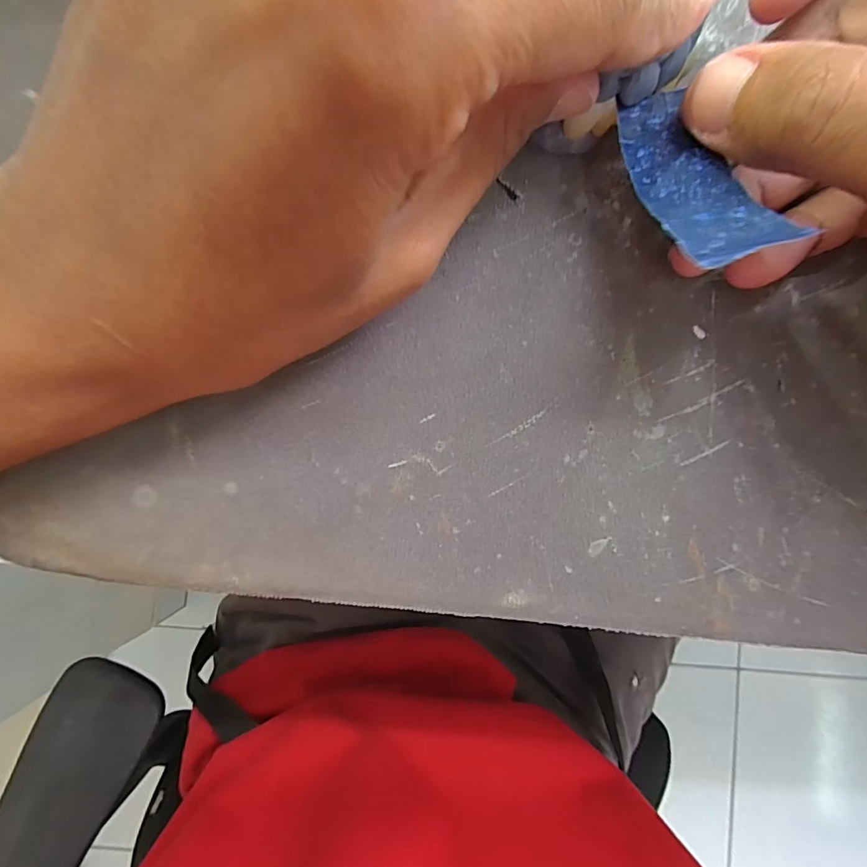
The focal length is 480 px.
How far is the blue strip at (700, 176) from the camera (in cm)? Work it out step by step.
Endpoints: (621, 108), (757, 252)
Actual size ≈ 4.3 cm
Size in the image = √((757 − 621)² + (252 − 108)²) = 198 px
Distance = focal length × actual size / size in the image = 480 × 4.3 / 198 = 10.4 cm
